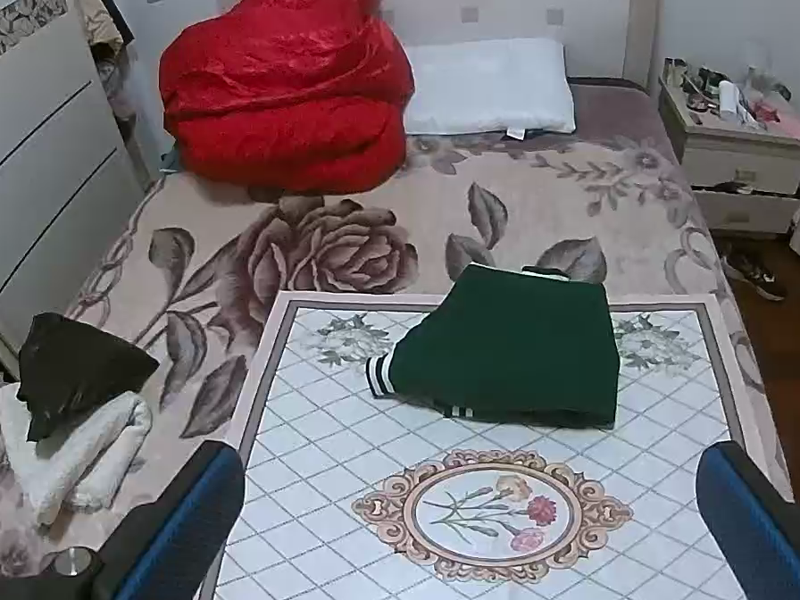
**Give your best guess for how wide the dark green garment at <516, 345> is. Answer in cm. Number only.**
34.2

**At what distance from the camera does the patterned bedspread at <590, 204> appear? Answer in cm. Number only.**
120.1

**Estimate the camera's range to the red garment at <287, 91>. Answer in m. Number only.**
1.114

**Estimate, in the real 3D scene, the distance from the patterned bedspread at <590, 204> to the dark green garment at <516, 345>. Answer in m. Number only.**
0.479

